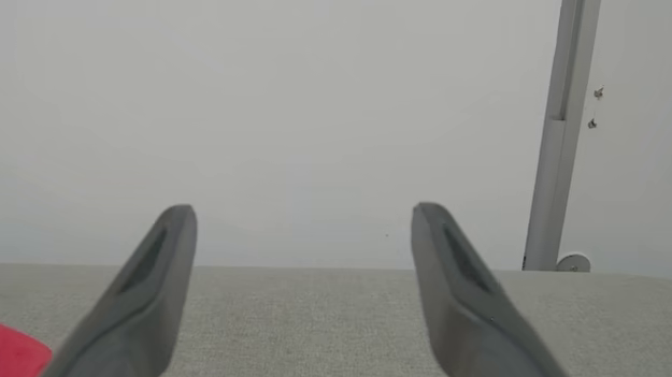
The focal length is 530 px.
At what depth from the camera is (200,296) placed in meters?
0.44

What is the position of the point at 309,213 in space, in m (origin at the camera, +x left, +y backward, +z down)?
(0.032, -0.638, 0.028)

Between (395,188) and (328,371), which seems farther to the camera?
(395,188)

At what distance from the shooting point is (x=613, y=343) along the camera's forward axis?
406mm

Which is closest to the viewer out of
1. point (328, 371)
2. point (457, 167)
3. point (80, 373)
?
point (80, 373)

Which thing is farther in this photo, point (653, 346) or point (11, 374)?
point (653, 346)

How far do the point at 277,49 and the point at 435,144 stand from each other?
8.04 inches

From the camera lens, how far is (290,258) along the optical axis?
0.66 metres

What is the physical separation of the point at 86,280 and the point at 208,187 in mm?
192

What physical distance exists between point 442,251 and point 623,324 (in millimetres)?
402

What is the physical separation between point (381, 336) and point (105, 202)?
1.296 ft

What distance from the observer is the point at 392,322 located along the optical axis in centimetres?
41.5

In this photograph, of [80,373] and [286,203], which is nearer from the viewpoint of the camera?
[80,373]

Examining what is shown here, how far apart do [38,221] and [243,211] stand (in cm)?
25.8

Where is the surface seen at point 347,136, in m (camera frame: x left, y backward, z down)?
(-0.013, -0.598, -0.058)

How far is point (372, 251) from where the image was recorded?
0.66 metres

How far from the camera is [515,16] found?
54.4 cm

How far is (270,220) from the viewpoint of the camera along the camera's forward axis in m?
0.64

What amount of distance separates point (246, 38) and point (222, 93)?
0.07 metres

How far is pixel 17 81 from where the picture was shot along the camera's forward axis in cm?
56.0

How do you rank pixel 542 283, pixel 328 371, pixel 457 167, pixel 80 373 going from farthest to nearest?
pixel 457 167
pixel 542 283
pixel 328 371
pixel 80 373

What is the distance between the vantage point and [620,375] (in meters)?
0.38

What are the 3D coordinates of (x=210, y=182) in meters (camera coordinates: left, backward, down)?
(0.148, -0.619, -0.008)
